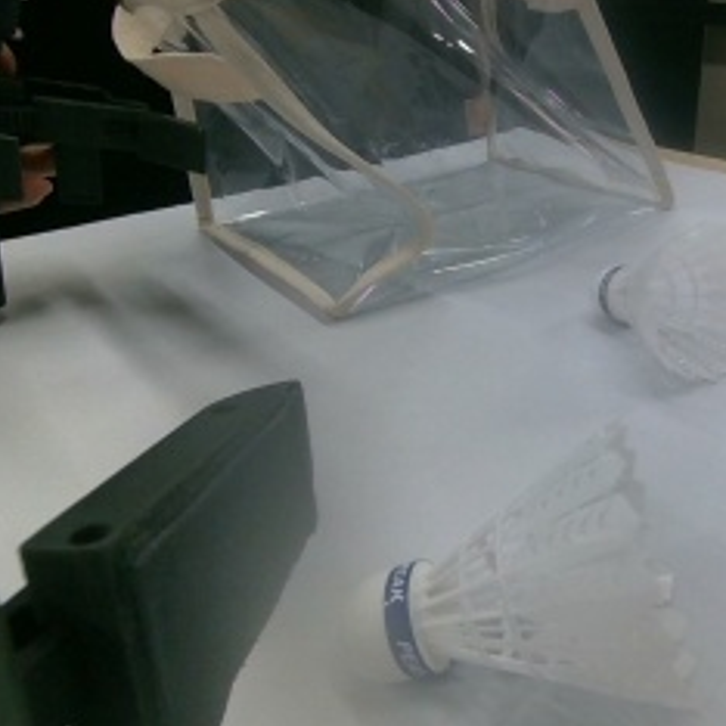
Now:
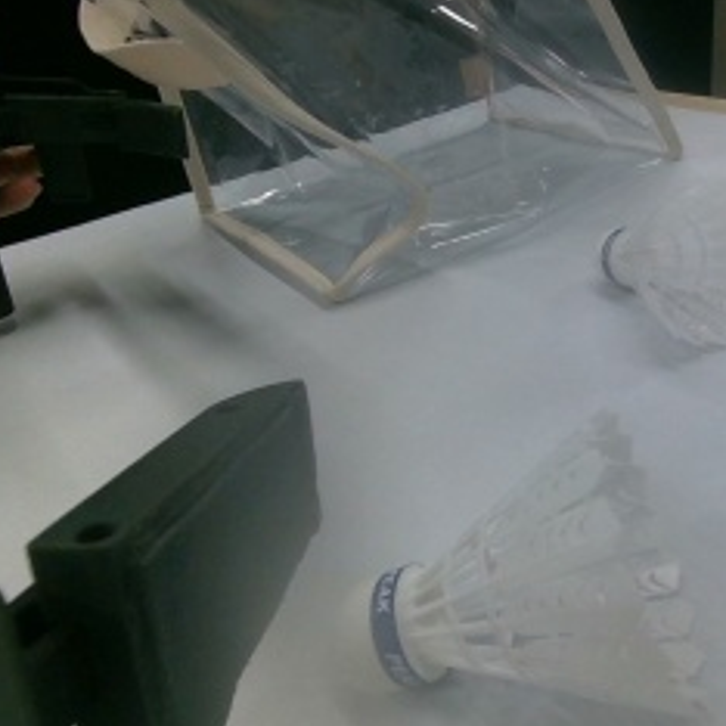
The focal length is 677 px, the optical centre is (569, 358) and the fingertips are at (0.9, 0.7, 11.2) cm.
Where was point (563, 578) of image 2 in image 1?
[581, 568]
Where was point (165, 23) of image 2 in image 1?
[205, 38]
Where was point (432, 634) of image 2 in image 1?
[443, 624]
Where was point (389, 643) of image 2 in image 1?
[401, 631]
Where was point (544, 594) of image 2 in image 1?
[560, 583]
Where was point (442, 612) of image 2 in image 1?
[455, 602]
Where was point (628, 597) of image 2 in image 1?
[641, 585]
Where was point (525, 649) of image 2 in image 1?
[533, 640]
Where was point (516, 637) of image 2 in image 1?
[524, 628]
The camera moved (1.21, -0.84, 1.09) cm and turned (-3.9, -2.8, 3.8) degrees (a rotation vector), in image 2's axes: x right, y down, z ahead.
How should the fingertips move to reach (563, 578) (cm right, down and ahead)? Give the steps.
Match in image 1: (581, 568)
Lens distortion: small
With the camera's turn undone = (581, 568) rotated by (3.9, 2.8, -3.8) degrees = (626, 517)
Parallax in x = 626 − 563 = 63 px
Pixels from centre = 626 − 569 = 57 px
Depth = (focal length × move right − pixels from centre × move ahead) ÷ parallax = (677 × 1.21 − 57 × 1.09) ÷ 63 = (819.17 − 62.13) ÷ 63 = 757.04 ÷ 63 = 12.0 cm
Right of the camera = (x − centre x) × depth ÷ focal length = (563 − 569) × 12.0 ÷ 677 = -0.1 cm
Down from the camera = (y − centre y) × depth ÷ focal length = (578 − 358) × 12.0 ÷ 677 = 3.9 cm
Offset = (right, down, depth) − fingertips = (-0.1, 3.9, 12.0) − (0.9, 0.7, 11.2) = (-1.0, 3.2, 0.8) cm
Between the fingers? no
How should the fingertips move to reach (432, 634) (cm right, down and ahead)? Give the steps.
Match in image 1: (443, 624)
Lens distortion: small
With the camera's turn undone = (443, 624) rotated by (3.9, 2.8, -3.8) degrees = (495, 577)
Parallax in x = 495 − 432 = 63 px
Pixels from centre = 495 − 569 = -74 px
Depth = (focal length × move right − pixels from centre × move ahead) ÷ parallax = (677 × 1.21 − (-74) × 1.09) ÷ 63 = (819.17 − (-80.66)) ÷ 63 = 899.83 ÷ 63 = 14.3 cm
Right of the camera = (x − centre x) × depth ÷ focal length = (432 − 569) × 14.3 ÷ 677 = -2.9 cm
Down from the camera = (y − centre y) × depth ÷ focal length = (634 − 358) × 14.3 ÷ 677 = 5.8 cm
Offset = (right, down, depth) − fingertips = (-2.9, 5.8, 14.3) − (0.9, 0.7, 11.2) = (-3.8, 5.1, 3.1) cm
Between the fingers? no
